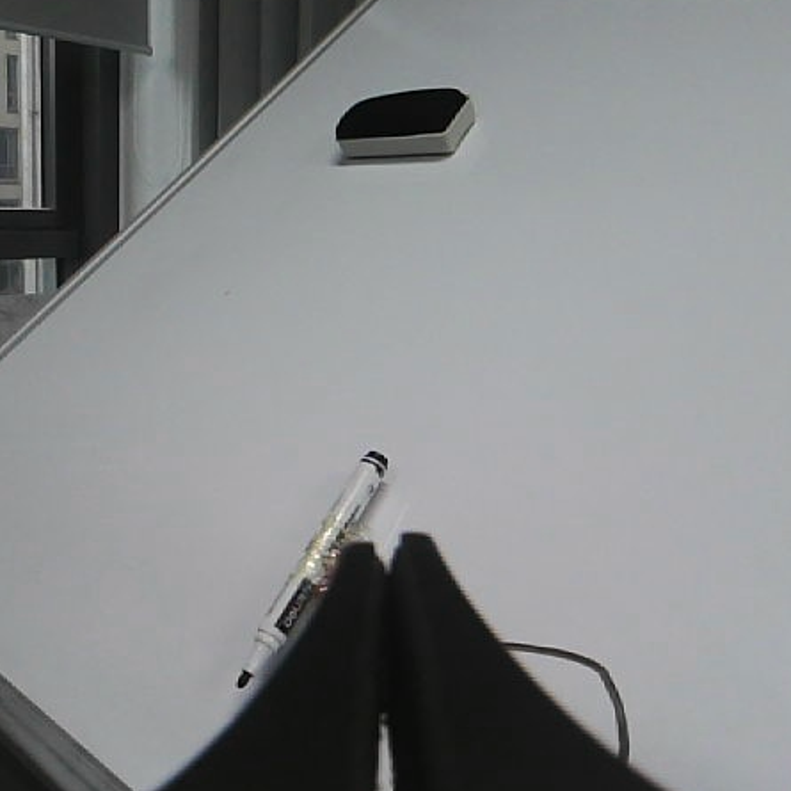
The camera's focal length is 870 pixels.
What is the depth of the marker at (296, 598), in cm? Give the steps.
Physical size ~ 13.6 cm
Opposite edges: (244, 686), (383, 456)
Apparent size = sqrt((383 - 244)**2 + (686 - 456)**2) = 269 px
Distance from the camera = focal length * physical size / apparent size = 870 * 13.6 / 269 = 44.0 cm
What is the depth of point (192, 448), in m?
0.570
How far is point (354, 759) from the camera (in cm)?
7.0
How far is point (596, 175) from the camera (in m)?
0.604
